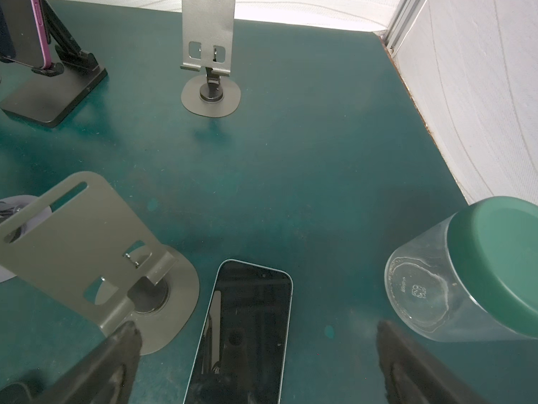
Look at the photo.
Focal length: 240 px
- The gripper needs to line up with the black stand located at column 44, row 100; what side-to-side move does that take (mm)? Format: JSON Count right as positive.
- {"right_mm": -264}
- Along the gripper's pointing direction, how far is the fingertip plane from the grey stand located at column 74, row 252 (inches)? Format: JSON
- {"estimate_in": 1.9}
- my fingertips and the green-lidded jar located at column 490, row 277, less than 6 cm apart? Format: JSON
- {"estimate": false}
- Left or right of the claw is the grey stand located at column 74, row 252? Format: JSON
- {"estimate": "left"}
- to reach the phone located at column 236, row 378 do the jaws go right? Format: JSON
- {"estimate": false}
